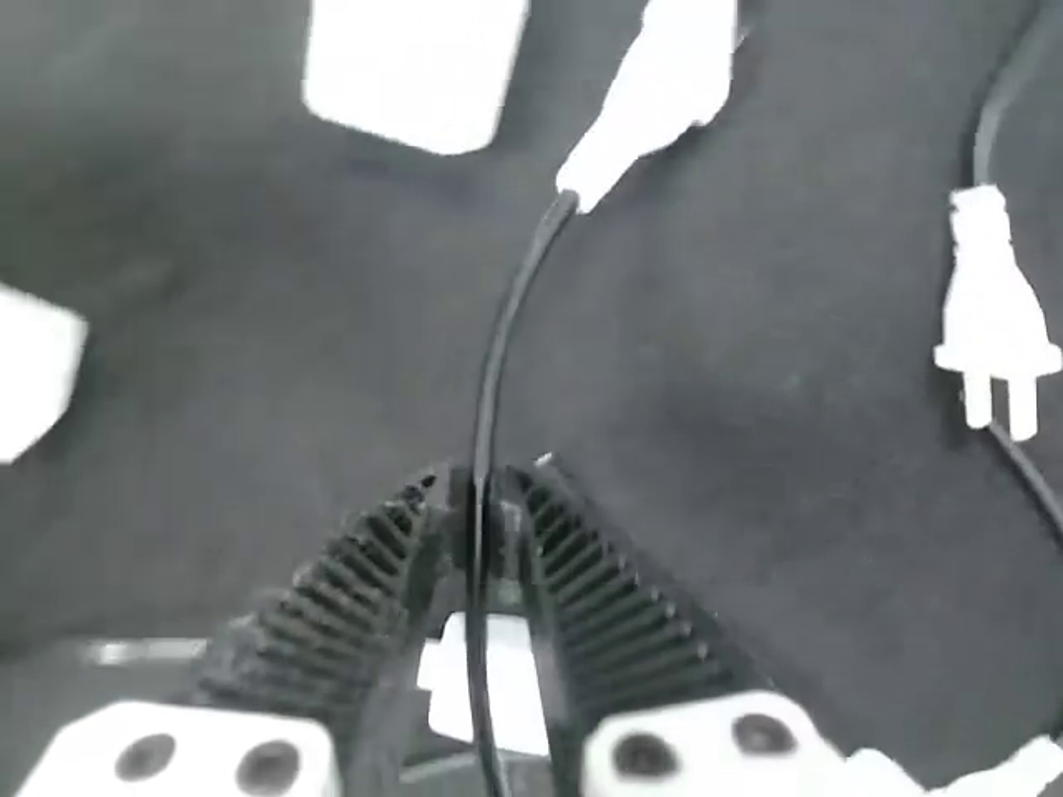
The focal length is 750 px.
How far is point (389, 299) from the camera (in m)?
0.175
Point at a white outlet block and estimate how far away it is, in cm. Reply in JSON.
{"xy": [417, 65], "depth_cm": 13.9}
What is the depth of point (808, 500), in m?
0.196
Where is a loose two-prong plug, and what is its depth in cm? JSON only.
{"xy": [999, 332], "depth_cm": 16.5}
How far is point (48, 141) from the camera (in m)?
0.161
